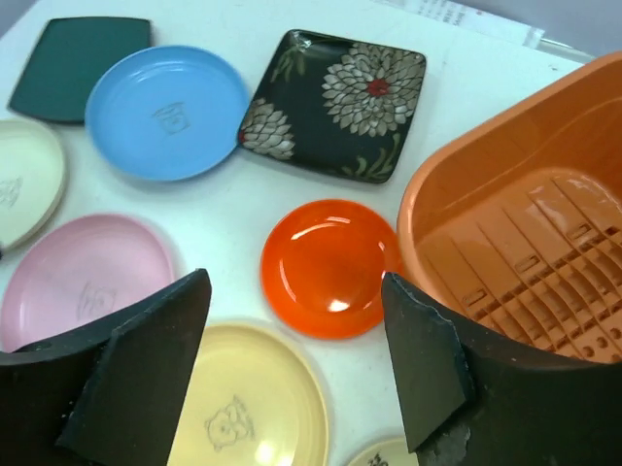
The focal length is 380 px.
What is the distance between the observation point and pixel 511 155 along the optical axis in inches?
12.78

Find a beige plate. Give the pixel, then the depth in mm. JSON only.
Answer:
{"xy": [24, 179], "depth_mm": 499}

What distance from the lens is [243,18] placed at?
554mm

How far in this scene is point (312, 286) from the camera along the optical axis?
1.326ft

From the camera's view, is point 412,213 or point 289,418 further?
point 289,418

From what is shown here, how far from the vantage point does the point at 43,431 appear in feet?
0.203

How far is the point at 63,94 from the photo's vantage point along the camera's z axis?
1.706 ft

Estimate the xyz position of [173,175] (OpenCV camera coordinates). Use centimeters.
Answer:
(-16.6, -7.7, 45.8)

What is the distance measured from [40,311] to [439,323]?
0.489 m

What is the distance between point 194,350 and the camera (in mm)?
134

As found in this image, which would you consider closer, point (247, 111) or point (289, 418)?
point (289, 418)

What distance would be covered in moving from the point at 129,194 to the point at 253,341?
24.5cm

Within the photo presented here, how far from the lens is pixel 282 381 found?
1.246ft

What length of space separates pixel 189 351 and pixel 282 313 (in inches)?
10.55

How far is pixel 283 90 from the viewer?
48.5 centimetres

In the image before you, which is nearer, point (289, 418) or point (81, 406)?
point (81, 406)

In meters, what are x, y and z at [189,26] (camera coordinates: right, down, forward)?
(-0.182, -0.316, 0.561)

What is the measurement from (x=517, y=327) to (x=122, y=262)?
42.7 cm
